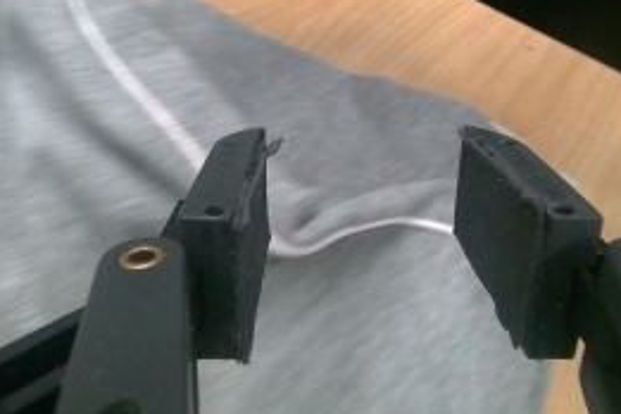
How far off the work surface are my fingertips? 8.7 centimetres
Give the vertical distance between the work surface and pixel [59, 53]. 3.7 centimetres
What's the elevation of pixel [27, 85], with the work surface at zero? 3.2 centimetres
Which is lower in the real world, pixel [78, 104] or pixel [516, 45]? pixel [516, 45]
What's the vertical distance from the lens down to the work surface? 17.0 centimetres
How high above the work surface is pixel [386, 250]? 1.8 centimetres
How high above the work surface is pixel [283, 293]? 1.5 centimetres
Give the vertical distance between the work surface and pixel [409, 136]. 1.8 centimetres
